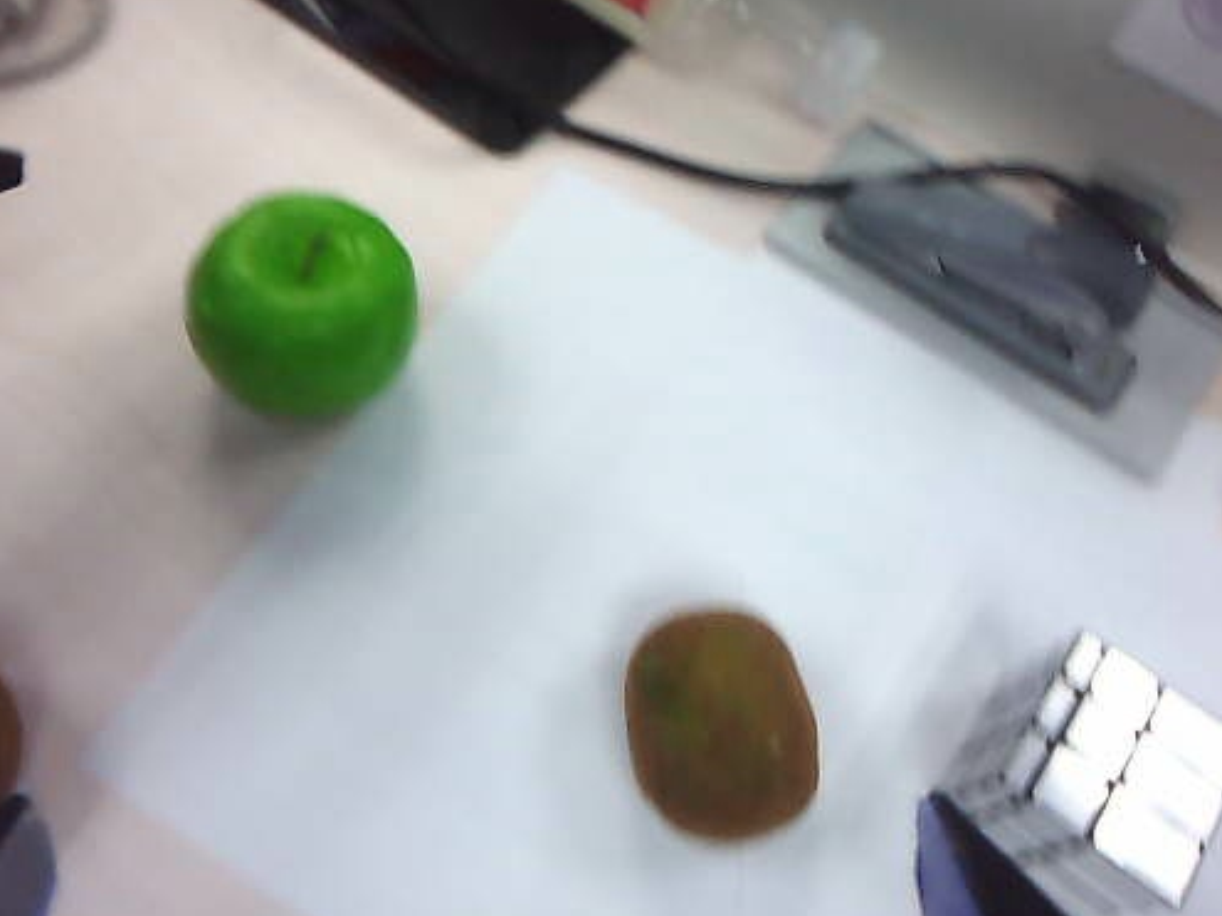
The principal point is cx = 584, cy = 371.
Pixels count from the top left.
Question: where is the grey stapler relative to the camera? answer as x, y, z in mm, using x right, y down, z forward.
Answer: (178, -31, 434)

